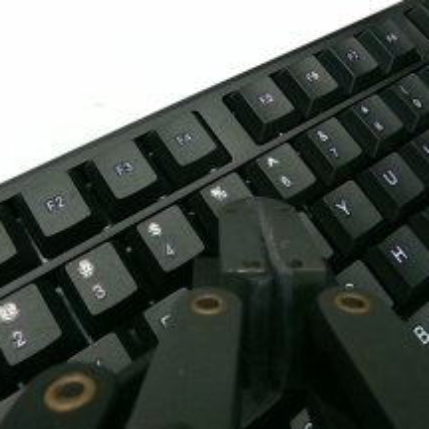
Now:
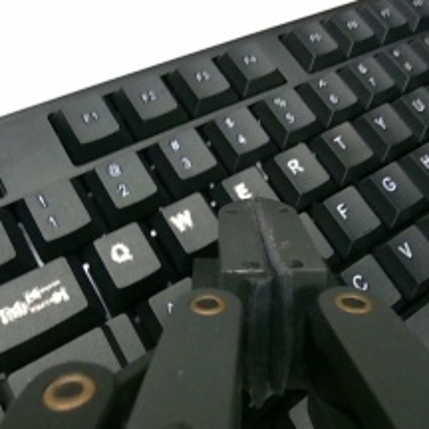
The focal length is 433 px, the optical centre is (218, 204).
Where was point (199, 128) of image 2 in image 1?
[121, 235]
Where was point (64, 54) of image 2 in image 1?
out of view
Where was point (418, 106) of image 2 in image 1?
[390, 177]
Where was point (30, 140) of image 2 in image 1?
out of view
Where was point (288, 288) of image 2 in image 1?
on the gripper
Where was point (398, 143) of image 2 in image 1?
[365, 232]
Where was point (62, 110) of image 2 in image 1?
out of view
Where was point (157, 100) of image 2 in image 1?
[67, 205]
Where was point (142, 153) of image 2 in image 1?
[48, 278]
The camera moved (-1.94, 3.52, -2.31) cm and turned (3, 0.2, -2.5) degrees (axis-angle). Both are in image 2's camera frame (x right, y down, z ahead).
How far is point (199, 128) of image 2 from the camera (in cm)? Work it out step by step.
Match in image 1: (121, 235)
Lens distortion: small
Corrected for the turn = (121, 235) rotated by (-3, -0.2, 2.5) degrees = (117, 254)
Parallax in y = 254 - 128 = 126 px
Pixels from centre = 254 - 204 = 50 px
Depth = (focal length · move down - pixels from centre · move ahead) / parallax = (433 · 3.52 - 50 · (-2.31)) / 126 = (1524.16 - (-115.5)) / 126 = 1639.66 / 126 = 13.0 cm
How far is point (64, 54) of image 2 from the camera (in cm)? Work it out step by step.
Match in image 1: out of view, so can't triangulate
Depth by eye ≈ 16.0 cm
